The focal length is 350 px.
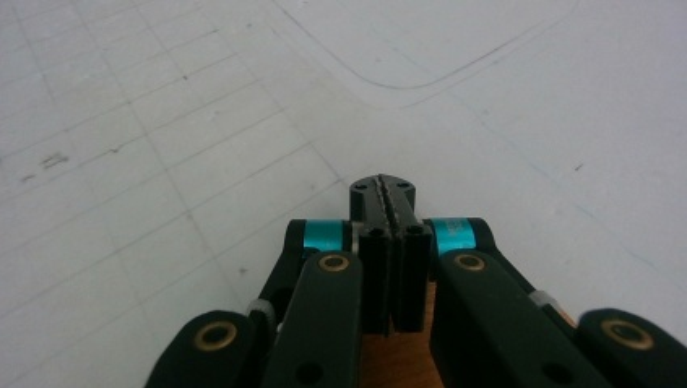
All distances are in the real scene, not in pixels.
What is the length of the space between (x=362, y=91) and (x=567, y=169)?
0.079 meters

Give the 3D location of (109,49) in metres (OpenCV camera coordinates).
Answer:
(-0.102, -0.063, 0.152)

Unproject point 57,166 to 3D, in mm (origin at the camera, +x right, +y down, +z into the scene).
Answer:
(-100, -10, 123)

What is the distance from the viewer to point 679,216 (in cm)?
11.4

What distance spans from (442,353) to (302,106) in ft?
0.329

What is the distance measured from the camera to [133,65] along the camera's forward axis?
0.147 m

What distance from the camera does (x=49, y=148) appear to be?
127mm

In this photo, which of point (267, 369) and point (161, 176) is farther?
point (161, 176)

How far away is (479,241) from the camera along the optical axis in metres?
0.076

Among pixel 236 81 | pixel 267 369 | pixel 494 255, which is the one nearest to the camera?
pixel 267 369

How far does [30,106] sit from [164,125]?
5.6cm

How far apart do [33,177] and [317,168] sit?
0.098m

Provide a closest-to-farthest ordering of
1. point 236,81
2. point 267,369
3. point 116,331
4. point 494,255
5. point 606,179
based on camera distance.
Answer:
point 267,369 < point 494,255 < point 116,331 < point 606,179 < point 236,81

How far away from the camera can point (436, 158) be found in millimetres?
125

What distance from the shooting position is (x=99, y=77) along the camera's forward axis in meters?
0.144

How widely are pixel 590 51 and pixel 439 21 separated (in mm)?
66

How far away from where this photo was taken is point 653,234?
0.364 feet

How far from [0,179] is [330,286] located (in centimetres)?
13.2

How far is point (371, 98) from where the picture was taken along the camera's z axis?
0.453ft

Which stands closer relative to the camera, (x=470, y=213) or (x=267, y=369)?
(x=267, y=369)

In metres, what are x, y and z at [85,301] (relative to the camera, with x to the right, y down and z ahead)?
(-0.074, 0.031, 0.101)

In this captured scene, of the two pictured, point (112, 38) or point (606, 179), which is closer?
point (606, 179)

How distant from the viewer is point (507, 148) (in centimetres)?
12.7
